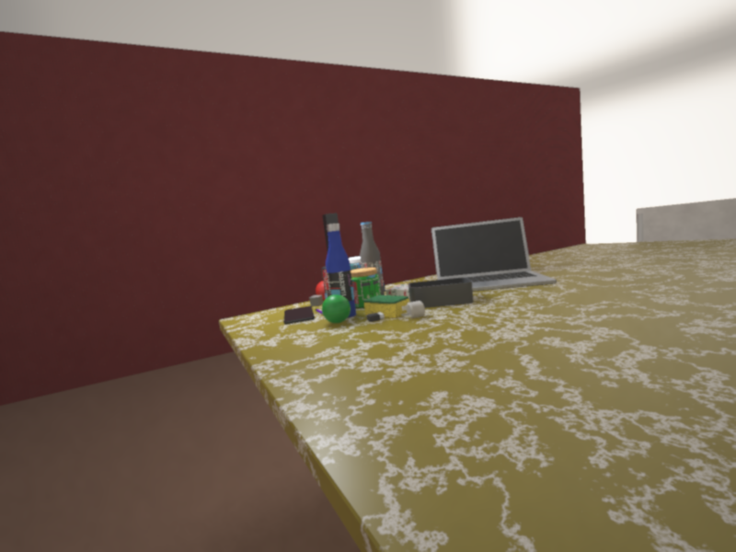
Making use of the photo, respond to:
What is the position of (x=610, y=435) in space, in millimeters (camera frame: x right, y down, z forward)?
(210, 138, 296)

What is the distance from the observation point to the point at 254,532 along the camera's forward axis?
1.074 meters

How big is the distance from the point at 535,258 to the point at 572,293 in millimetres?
790

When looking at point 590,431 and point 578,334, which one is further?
point 578,334

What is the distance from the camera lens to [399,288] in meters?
1.018

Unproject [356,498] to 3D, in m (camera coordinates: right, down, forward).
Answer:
(-0.009, 0.169, 0.260)

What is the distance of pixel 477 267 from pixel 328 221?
150.6cm

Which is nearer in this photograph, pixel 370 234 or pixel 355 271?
pixel 355 271

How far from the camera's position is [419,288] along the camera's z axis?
0.839 meters

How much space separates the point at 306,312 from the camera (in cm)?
92.1

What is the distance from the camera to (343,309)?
768mm

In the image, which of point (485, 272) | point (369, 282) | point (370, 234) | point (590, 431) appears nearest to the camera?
point (590, 431)

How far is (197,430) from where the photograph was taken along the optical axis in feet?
5.706

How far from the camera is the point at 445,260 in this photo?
1189 millimetres

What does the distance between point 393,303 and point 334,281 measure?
0.509ft

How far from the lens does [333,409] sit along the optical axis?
1.304ft

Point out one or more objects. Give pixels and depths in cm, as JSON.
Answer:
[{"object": "bin", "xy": [442, 293], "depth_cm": 83.6}, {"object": "jar", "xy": [364, 285], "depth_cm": 90.7}, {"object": "bottle", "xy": [339, 268], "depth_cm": 82.0}, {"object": "plug", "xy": [414, 309], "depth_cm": 74.7}]

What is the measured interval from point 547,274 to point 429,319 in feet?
1.925
